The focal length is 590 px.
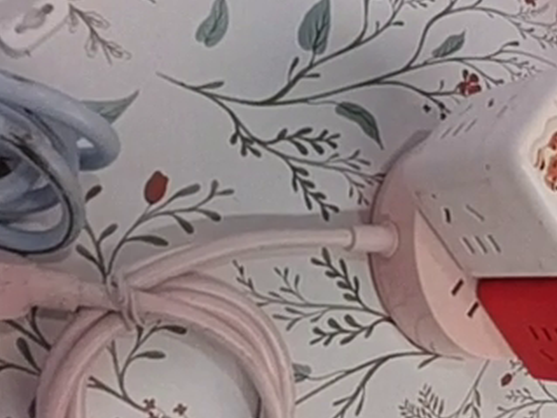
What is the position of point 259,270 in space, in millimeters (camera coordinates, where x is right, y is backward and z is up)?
(-7, -217, -22)

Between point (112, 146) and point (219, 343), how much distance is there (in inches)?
2.80

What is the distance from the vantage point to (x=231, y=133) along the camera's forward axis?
217 millimetres

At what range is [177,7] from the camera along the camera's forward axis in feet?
0.692

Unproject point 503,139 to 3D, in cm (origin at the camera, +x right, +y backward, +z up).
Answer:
(6.7, -16.8, 2.1)

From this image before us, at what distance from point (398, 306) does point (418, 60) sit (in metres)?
0.114

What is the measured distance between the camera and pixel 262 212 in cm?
22.0

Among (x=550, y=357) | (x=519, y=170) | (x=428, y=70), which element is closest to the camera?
(x=519, y=170)

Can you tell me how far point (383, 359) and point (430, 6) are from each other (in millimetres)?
167

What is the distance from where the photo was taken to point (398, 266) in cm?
22.2

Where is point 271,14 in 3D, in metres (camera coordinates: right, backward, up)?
(-0.004, -0.229, 0.077)

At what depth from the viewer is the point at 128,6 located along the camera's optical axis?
202 millimetres

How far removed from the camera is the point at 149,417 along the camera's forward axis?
0.191 m

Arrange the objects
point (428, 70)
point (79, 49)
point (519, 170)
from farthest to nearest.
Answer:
point (428, 70) → point (79, 49) → point (519, 170)

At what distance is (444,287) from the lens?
218 millimetres

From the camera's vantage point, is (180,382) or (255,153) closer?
(180,382)

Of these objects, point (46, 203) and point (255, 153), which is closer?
point (46, 203)

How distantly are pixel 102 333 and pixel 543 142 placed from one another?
14.5 centimetres

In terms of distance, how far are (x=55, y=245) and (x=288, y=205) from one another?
0.300 ft

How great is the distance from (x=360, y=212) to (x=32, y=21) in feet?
0.476

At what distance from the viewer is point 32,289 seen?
0.155m

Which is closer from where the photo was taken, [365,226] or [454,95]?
[365,226]

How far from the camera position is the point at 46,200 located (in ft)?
0.563
